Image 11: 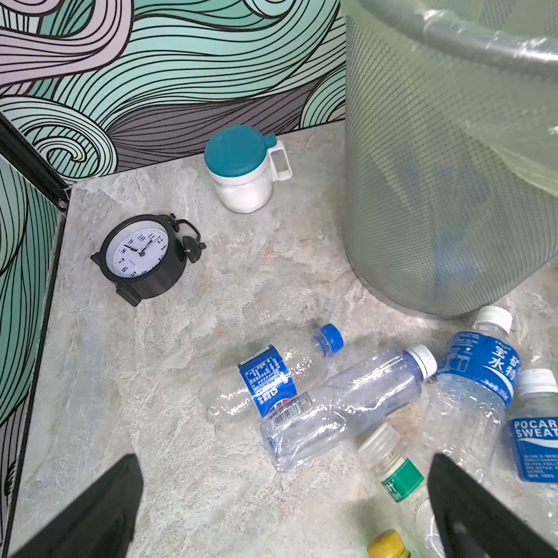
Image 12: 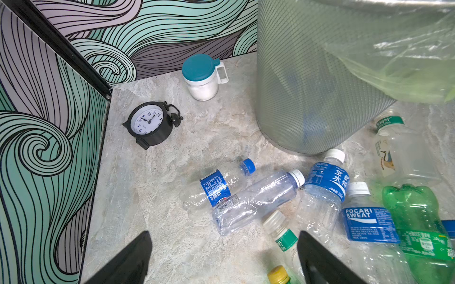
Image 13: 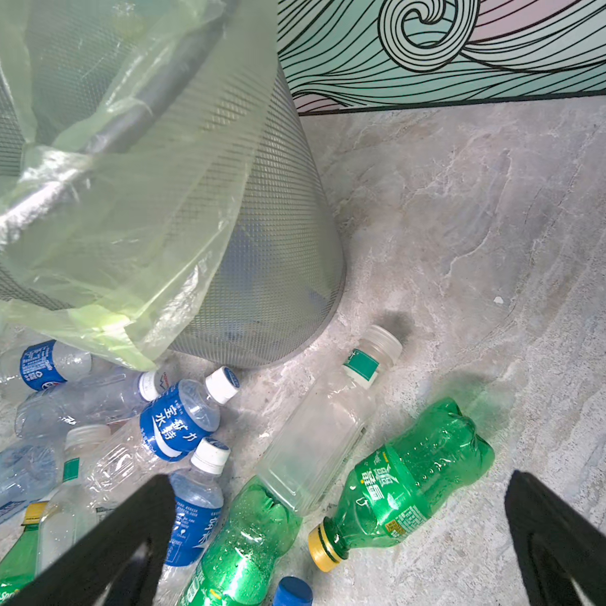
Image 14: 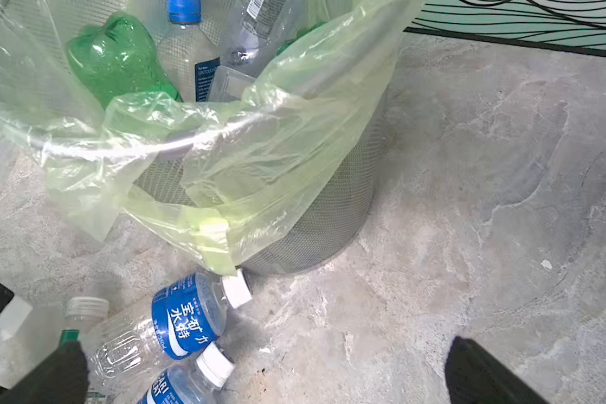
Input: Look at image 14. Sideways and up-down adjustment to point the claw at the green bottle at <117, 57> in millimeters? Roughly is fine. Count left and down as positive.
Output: (104, -24)
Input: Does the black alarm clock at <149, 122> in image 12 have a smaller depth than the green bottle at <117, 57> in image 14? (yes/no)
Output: No.
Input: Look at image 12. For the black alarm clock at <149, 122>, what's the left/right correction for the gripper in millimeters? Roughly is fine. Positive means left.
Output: 189
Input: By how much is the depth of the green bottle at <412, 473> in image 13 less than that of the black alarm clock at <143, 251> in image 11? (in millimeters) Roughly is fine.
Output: 169
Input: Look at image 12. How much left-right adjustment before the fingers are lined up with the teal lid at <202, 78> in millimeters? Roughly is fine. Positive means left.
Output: 48
